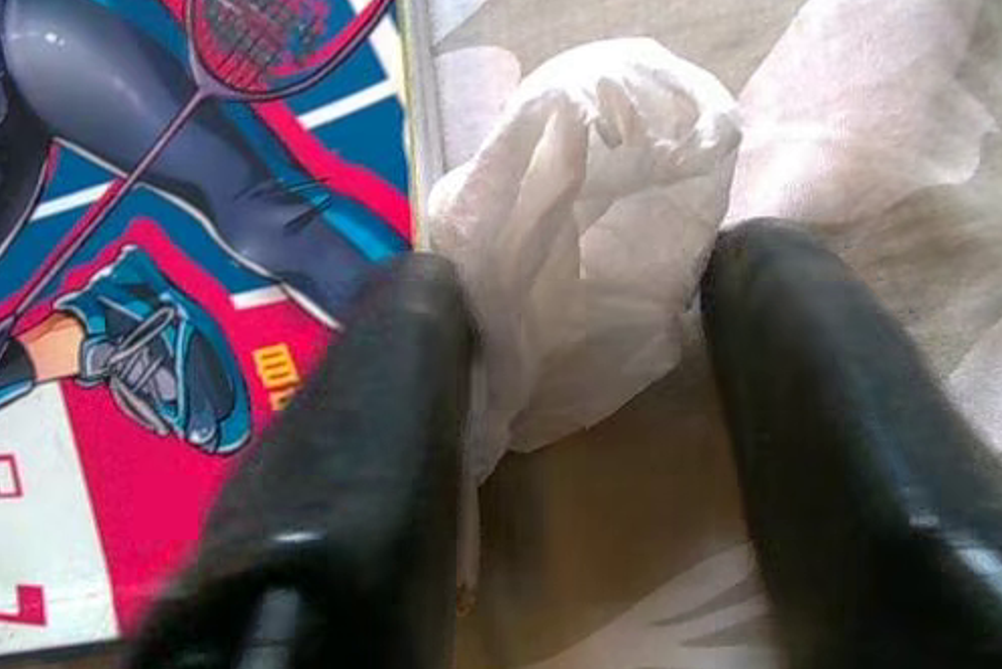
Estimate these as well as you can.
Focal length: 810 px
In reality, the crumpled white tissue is 3.1 centimetres wide.
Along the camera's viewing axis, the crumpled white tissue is 8.9 centimetres out.
